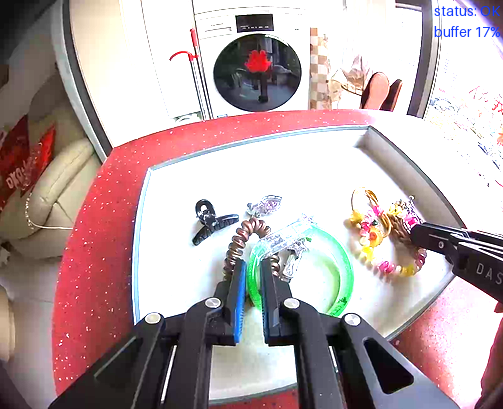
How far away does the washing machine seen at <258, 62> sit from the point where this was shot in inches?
Roughly 33.1 inches
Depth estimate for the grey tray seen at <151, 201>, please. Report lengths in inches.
Roughly 6.8 inches
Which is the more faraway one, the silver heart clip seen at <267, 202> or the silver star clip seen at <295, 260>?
The silver heart clip
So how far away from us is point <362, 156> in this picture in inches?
Roughly 8.8 inches
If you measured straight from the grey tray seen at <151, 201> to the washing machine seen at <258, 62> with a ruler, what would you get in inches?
Roughly 40.2 inches
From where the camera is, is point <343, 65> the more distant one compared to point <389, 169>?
Yes
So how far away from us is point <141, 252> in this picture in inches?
Roughly 5.1 inches
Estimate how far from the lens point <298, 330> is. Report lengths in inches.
Roughly 2.4 inches
